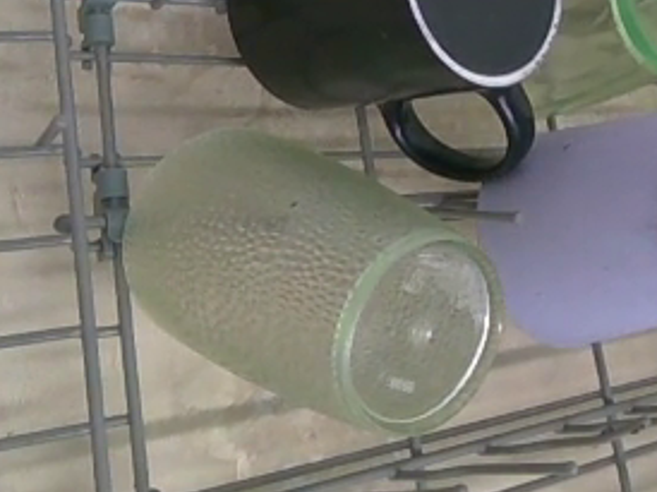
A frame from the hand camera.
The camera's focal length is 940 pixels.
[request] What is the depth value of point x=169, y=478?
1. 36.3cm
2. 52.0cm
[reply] 1.
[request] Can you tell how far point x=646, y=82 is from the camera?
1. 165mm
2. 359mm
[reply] 2.
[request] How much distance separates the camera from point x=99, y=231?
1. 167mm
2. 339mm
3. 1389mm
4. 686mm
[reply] 2.
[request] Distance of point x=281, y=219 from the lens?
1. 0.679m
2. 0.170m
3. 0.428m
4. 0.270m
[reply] 4.
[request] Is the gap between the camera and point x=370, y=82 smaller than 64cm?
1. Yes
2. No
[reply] 1.
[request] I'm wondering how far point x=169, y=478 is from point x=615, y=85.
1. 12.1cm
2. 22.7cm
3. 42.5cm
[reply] 2.
